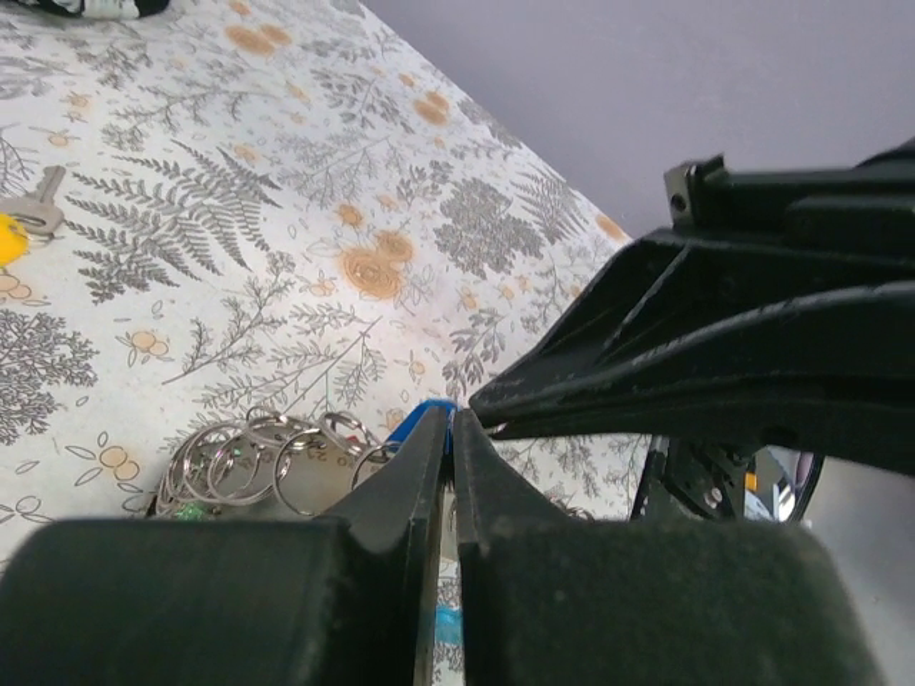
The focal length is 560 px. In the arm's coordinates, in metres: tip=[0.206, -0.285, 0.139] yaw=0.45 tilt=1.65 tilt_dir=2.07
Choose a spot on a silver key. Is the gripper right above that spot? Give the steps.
Silver key: at (36, 213)
Where the gripper would land: (289, 585)
Gap right in the image ≈ -0.160 m
Gap up in the image ≈ 0.143 m
Image right, in the arm's axes = (cos(yaw), sin(yaw)) = (cos(0.45), sin(0.45)) = (0.900, 0.435)
Image up, in the arm's axes = (-sin(yaw), cos(yaw)) = (-0.435, 0.900)
Move = gap right × image right + gap up × image up = -0.160 × (0.900, 0.435) + 0.143 × (-0.435, 0.900) = (-0.206, 0.059) m
Goal = tip + move = (0.206, -0.285) + (-0.206, 0.059) = (0.000, -0.226) m
Length of the move = √((-0.206)² + 0.059²) = 0.214 m
Lined up (within 0.02 m)? 0.214 ≥ 0.02, so no
